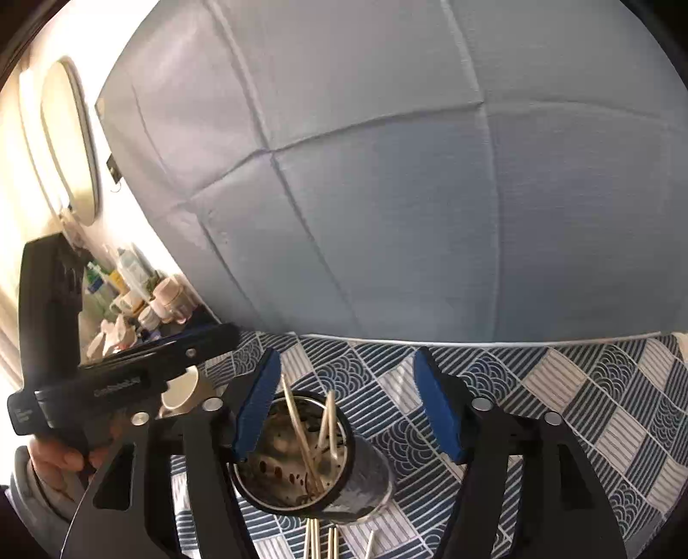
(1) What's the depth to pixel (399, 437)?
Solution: 11 in
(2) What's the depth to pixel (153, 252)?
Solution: 20 in
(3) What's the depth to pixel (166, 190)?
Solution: 13 in
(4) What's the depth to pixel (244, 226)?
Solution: 13 in
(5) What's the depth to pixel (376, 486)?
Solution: 7 in
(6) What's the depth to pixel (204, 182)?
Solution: 12 in
